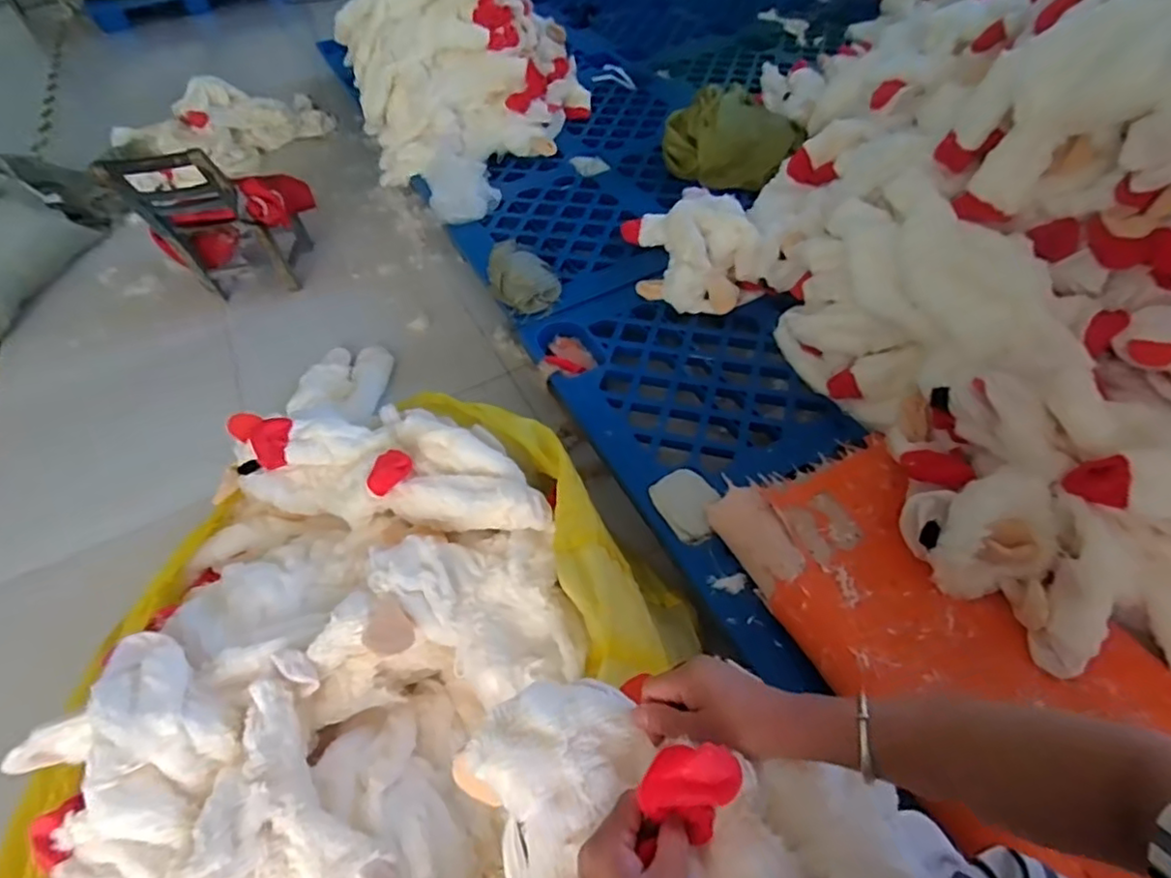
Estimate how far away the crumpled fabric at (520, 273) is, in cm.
143.7
